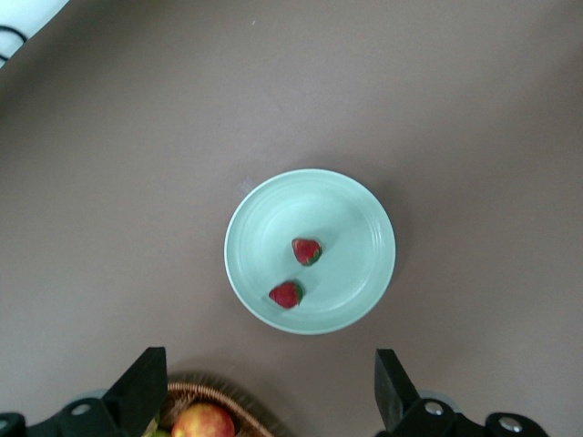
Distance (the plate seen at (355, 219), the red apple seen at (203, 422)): 30.2 centimetres.
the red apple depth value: 41.7 centimetres.
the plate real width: 19.7 centimetres.
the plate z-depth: 41.6 centimetres.
